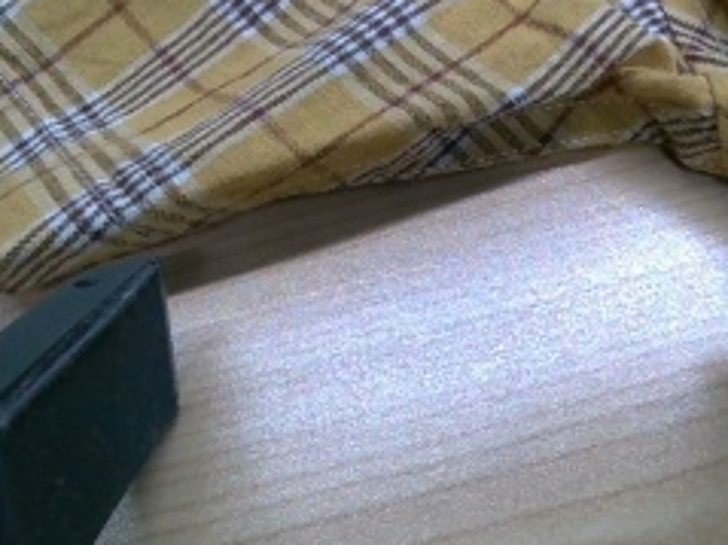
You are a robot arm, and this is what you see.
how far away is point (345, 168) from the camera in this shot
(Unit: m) 0.108 m
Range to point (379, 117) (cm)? 10.6 cm
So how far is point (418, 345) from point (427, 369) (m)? 0.004 m
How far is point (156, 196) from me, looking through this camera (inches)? 4.1 in
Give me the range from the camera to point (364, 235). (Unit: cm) 11.1 cm
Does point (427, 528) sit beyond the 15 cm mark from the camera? No
